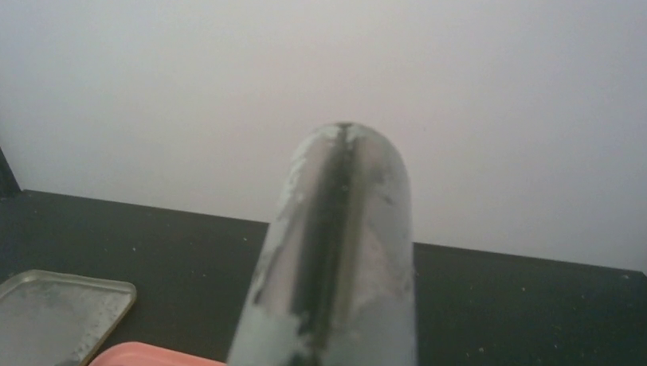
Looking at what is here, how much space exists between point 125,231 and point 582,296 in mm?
701

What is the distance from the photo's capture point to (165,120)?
0.566 meters

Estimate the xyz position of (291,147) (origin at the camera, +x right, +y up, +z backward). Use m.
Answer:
(-0.052, 0.057, -0.551)

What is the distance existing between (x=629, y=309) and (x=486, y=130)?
302 millimetres

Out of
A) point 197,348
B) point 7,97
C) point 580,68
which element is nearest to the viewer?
point 197,348

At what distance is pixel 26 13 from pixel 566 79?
0.779 metres

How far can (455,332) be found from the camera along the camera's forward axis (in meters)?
0.420

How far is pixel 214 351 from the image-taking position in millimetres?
385

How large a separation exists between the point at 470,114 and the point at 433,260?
0.224m

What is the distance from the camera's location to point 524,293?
1.567 feet

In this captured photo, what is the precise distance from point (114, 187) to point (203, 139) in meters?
0.235

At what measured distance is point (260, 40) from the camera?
47.8cm

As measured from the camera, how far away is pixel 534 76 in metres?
0.441

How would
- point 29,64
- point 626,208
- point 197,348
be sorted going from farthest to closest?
1. point 29,64
2. point 626,208
3. point 197,348

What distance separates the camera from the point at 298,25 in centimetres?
46.0

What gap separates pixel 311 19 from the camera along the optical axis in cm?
45.4

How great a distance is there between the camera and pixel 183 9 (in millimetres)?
476

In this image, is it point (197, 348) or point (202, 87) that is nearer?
point (197, 348)

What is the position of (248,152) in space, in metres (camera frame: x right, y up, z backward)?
(-0.123, 0.051, -0.567)

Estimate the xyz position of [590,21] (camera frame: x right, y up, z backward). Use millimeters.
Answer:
(313, 189, -403)

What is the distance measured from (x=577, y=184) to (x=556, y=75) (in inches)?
6.67

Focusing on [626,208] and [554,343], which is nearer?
[554,343]
